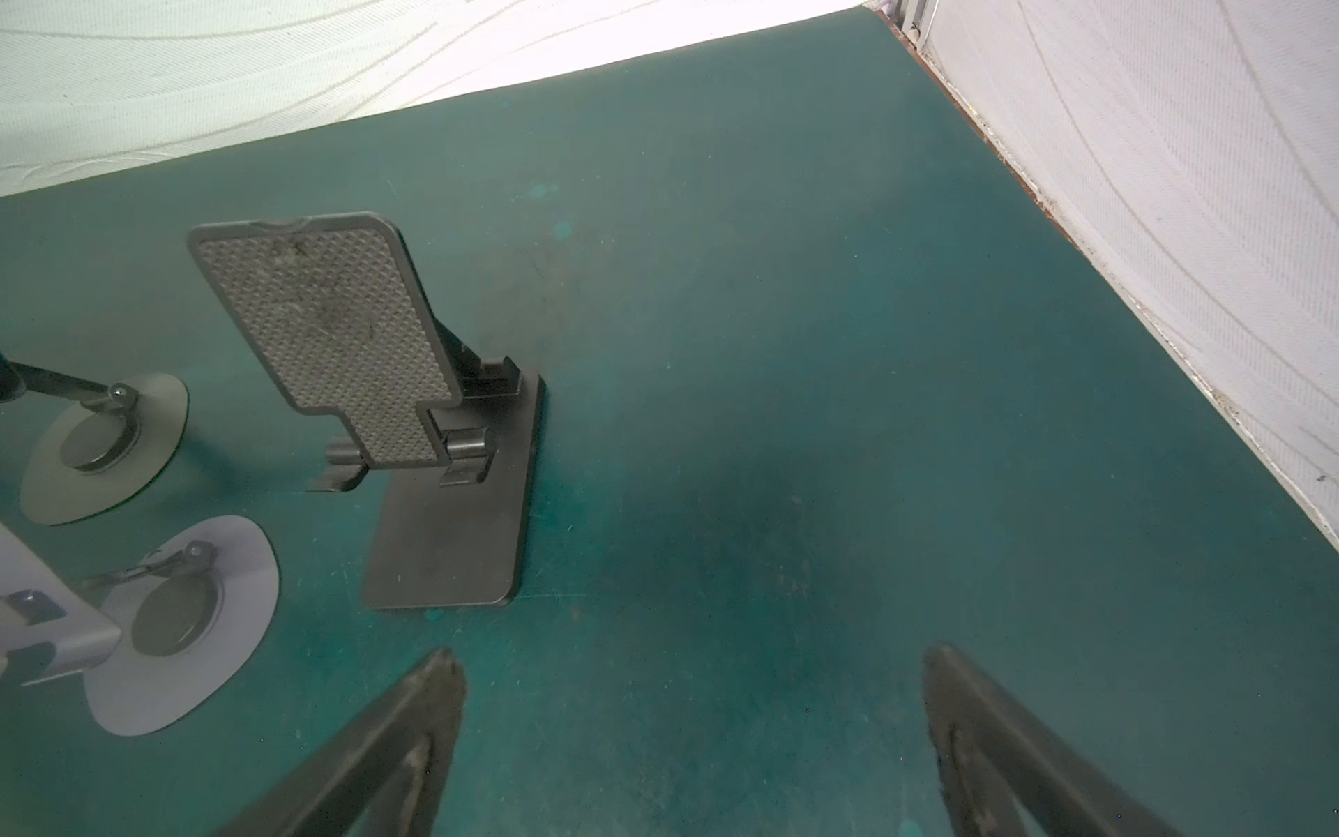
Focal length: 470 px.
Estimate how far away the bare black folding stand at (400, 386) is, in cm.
17.0
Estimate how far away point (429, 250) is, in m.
0.318
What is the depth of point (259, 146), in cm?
38.0
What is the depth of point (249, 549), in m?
0.231
